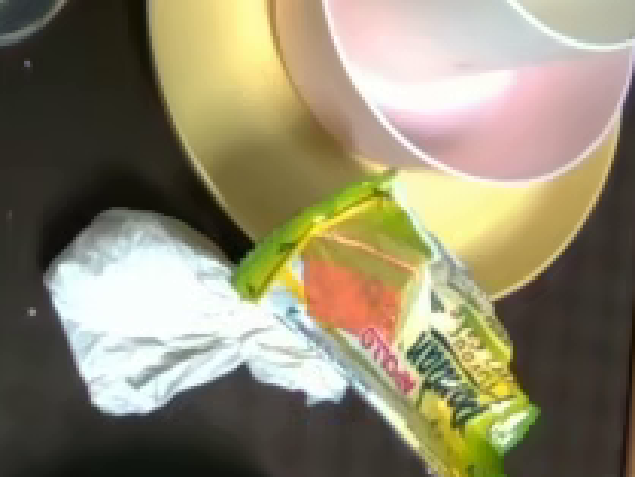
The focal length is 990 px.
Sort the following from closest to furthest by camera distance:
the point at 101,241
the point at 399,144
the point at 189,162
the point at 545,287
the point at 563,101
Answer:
the point at 101,241, the point at 399,144, the point at 189,162, the point at 563,101, the point at 545,287

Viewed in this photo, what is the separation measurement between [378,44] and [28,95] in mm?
103

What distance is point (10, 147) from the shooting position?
27.3cm

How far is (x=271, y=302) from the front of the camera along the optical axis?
10.61 inches

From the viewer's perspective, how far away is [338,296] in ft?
0.938

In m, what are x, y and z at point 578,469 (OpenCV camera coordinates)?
(0.089, 0.081, 0.379)

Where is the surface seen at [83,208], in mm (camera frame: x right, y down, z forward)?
(-69, -9, 285)

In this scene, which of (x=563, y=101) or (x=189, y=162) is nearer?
(x=189, y=162)

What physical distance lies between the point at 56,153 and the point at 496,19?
0.411 feet

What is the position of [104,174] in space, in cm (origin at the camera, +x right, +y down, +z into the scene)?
(-6.4, -1.9, 28.9)

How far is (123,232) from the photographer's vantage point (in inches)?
10.29

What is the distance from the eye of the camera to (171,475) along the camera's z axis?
0.961 feet

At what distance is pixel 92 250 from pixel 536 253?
0.160 m

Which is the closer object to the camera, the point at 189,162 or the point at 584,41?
the point at 584,41

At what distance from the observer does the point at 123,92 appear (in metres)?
0.295

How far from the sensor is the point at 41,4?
17.8cm

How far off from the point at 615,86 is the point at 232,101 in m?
0.120

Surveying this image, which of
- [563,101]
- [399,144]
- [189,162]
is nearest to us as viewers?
[399,144]

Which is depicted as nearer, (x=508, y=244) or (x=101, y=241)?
(x=101, y=241)

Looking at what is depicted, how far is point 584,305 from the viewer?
38.7 centimetres

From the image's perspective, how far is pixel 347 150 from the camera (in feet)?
1.084

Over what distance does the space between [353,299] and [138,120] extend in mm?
83

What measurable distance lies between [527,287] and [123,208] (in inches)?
6.49
